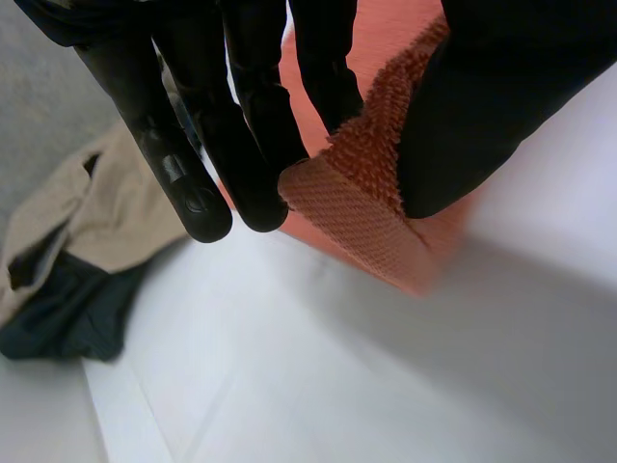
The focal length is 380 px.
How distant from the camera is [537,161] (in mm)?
210

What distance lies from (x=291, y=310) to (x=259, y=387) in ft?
0.19

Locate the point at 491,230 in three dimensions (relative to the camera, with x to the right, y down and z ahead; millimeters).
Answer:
(102, -3, 212)

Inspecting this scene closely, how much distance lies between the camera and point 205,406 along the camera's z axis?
0.29 m

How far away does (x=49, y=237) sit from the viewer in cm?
38.2

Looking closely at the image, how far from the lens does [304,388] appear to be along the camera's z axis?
0.804 ft

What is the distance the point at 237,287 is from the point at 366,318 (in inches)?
4.71

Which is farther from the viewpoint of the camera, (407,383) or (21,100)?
(21,100)

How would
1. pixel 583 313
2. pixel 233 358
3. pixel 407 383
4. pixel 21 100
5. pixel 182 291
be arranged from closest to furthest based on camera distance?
pixel 583 313, pixel 407 383, pixel 233 358, pixel 182 291, pixel 21 100

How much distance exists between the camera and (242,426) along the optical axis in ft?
0.86

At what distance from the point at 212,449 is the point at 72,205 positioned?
30.4 centimetres

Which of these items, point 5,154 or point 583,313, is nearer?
point 583,313

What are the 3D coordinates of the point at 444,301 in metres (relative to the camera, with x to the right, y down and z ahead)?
(0.076, 0.038, 0.213)

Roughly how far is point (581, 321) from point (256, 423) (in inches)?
7.99

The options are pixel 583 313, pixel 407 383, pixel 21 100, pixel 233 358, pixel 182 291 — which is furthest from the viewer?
pixel 21 100

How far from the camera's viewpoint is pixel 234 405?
272 millimetres

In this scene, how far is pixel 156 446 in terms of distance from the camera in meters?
0.31

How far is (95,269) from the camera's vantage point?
38.2cm

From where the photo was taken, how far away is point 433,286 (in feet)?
0.72

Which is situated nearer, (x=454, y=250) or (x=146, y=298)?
(x=454, y=250)

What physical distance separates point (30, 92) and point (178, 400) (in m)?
0.55

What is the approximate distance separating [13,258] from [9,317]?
0.208ft

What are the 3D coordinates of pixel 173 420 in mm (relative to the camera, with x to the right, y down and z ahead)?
(-111, 150, 305)
